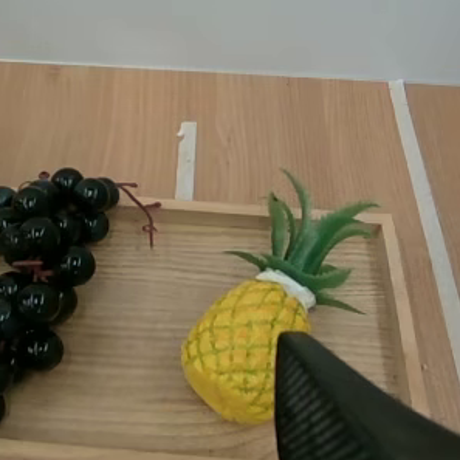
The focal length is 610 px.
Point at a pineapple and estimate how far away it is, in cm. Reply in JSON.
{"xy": [228, 350], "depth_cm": 27.2}
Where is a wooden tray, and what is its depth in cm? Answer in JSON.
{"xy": [115, 412], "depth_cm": 31.1}
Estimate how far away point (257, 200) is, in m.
0.409
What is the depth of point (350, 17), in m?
0.439
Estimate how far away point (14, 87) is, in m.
0.475
